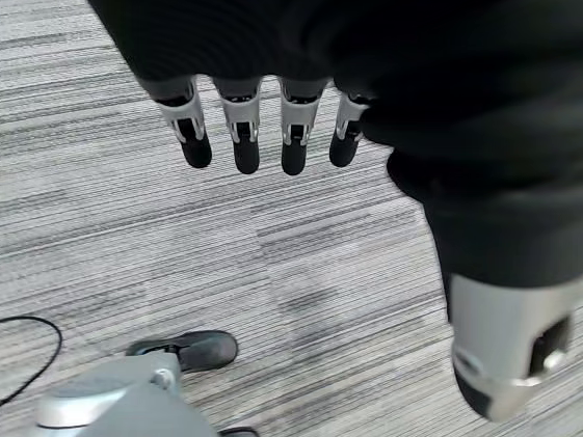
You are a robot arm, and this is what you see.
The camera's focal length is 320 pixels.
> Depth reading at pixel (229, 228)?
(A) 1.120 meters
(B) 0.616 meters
(B) 0.616 meters
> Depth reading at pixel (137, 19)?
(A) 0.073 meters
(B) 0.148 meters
(A) 0.073 meters
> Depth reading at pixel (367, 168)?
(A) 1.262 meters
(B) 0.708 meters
(B) 0.708 meters
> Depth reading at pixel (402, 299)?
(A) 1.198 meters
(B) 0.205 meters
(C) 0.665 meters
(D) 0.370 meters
(C) 0.665 meters
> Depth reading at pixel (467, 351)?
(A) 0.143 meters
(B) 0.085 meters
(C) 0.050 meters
(B) 0.085 meters
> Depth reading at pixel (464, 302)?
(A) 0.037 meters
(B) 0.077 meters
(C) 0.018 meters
(B) 0.077 meters
